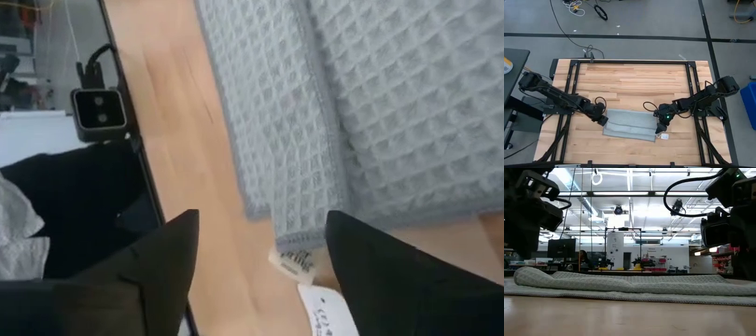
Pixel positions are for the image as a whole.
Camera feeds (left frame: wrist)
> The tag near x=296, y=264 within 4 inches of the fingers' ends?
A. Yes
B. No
A.
